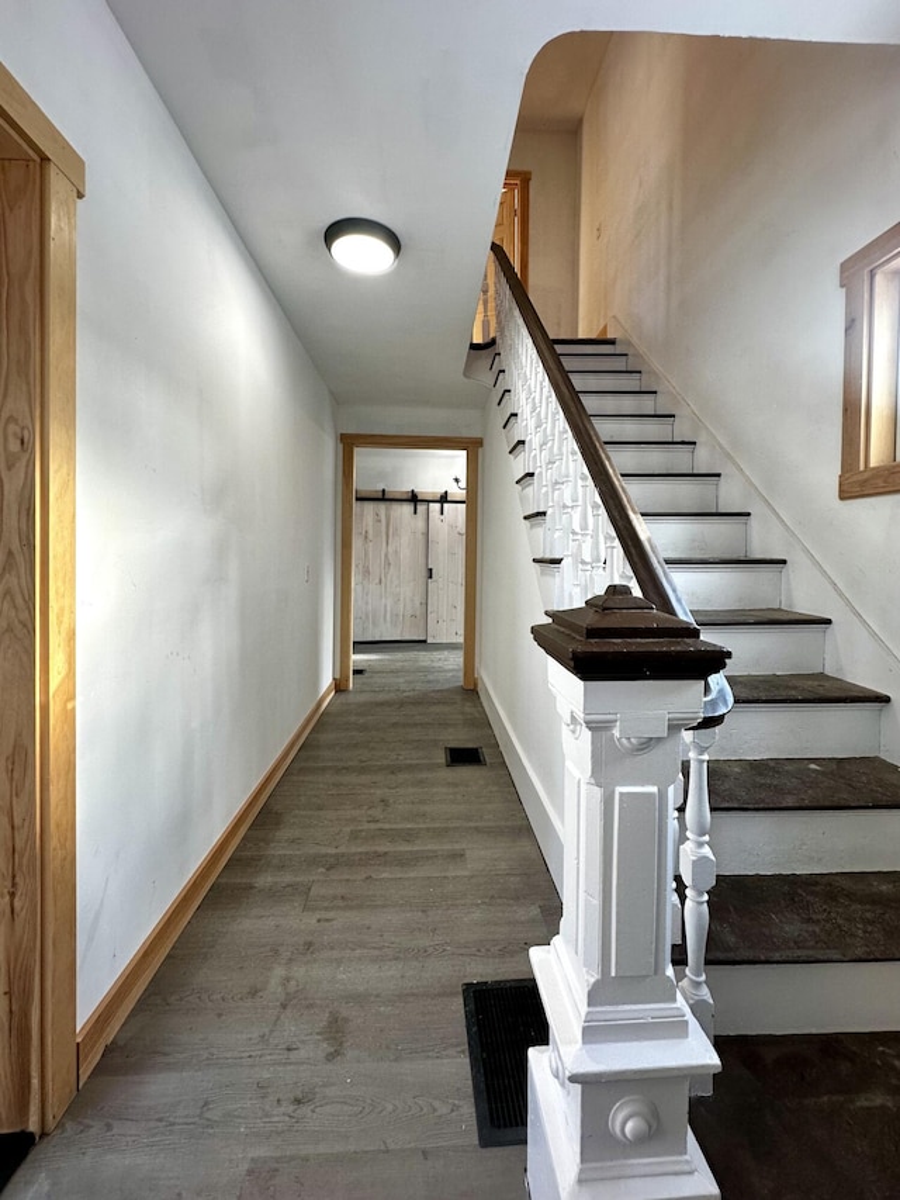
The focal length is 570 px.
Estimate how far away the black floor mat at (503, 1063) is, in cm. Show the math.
Opposite edges: (501, 980), (518, 1145)
Actual size ~ 38.3 cm
Apparent size = sqrt((518 - 501)**2 + (1145 - 980)**2) = 166 px
Depth = focal length * actual size / apparent size = 570 * 38.3 / 166 = 131.5 cm
